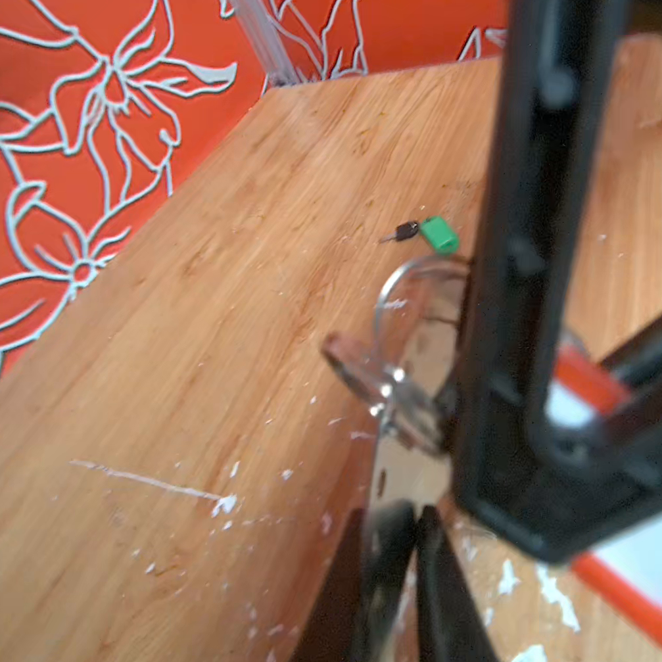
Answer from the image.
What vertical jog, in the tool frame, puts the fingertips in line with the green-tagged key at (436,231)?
down: 2.1 in

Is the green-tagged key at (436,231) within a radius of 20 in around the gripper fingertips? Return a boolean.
true

